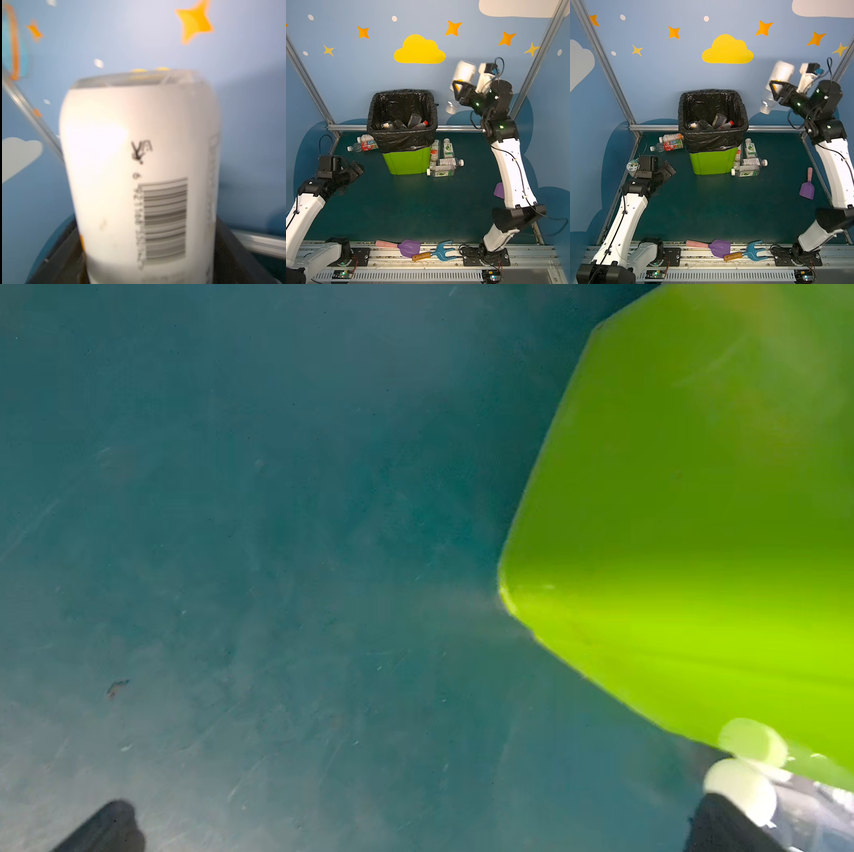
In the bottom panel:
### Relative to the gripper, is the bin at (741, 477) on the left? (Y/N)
N

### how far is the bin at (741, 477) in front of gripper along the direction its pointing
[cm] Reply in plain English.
13.7 centimetres ahead.

